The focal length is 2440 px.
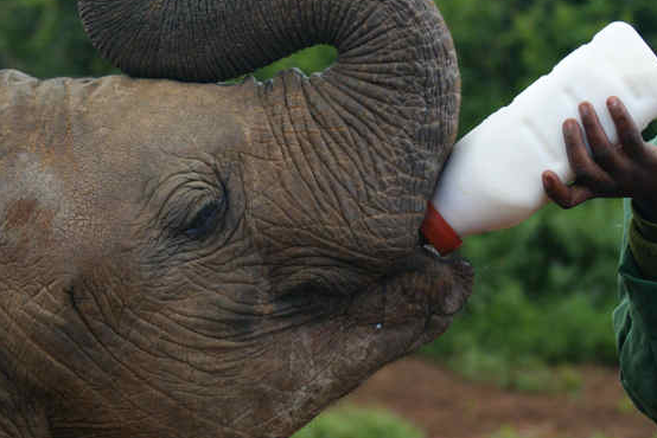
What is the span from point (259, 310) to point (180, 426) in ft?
0.90

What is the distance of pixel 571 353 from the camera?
1623 cm

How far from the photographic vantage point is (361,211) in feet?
15.3

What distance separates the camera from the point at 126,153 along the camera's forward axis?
463 centimetres

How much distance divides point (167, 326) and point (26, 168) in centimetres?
40

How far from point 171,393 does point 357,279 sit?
43 centimetres

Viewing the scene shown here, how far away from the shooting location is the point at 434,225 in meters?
4.76

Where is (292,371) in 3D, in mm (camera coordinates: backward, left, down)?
(-4695, 70, 294)

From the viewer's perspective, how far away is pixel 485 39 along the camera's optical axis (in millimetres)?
20552

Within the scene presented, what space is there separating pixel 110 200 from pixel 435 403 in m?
10.5

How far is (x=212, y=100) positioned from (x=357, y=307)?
1.63 ft

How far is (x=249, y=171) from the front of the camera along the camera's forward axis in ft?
15.5

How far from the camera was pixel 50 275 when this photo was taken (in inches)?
180

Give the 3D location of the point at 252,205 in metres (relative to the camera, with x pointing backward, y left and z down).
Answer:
(-4.70, 0.15, -0.03)

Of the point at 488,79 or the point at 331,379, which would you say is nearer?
the point at 331,379

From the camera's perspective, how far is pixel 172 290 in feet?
15.2

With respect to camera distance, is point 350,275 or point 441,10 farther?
point 441,10

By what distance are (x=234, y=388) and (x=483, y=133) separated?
2.25 ft

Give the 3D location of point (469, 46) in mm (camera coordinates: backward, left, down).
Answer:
(-20505, -1182, -1451)

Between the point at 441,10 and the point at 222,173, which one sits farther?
the point at 441,10

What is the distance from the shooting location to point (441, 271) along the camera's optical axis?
4900 mm
